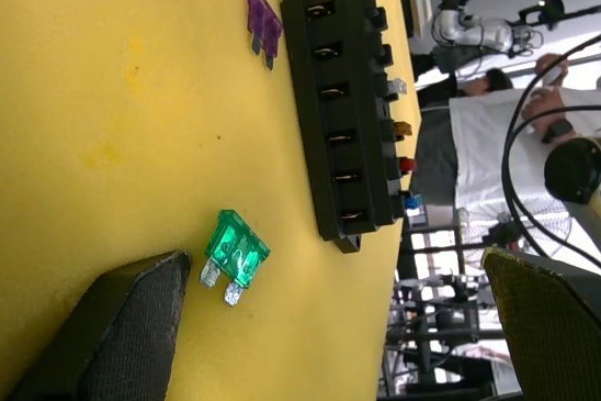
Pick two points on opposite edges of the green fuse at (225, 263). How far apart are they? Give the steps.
True size ≈ 1.8 cm
Edge pixels: (212, 286), (248, 227)
Size in the image = √((248 - 212)² + (286 - 227)²) = 69 px
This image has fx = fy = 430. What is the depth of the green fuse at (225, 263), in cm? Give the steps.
Distance = focal length · true size / size in the image = 430 · 1.8 / 69 = 11.2 cm
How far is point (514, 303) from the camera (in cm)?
8.7
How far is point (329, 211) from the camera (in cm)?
18.0
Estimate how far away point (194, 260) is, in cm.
10.2
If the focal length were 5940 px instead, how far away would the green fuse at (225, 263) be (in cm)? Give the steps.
Distance = focal length · true size / size in the image = 5940 · 1.8 / 69 = 155.0 cm
